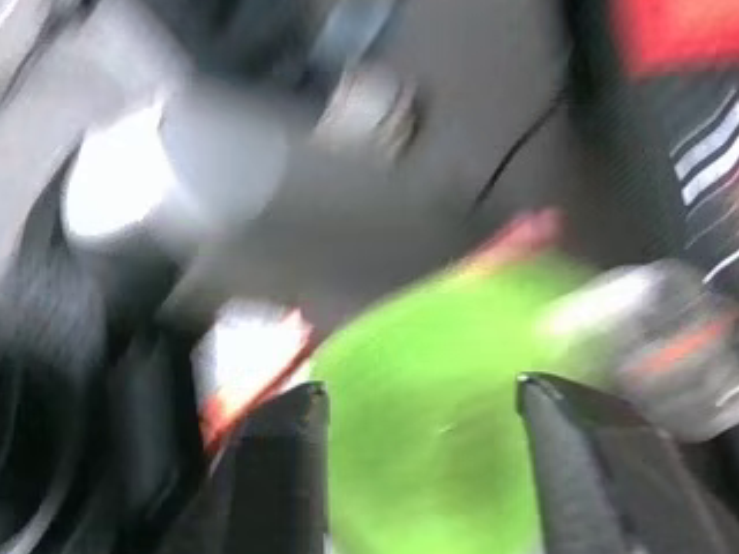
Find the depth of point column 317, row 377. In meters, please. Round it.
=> 0.11
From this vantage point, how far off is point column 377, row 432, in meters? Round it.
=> 0.11
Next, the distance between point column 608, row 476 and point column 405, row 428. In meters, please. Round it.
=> 0.04
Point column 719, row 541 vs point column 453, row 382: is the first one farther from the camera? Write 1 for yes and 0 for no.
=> 0
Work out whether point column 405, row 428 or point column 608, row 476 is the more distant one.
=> point column 405, row 428
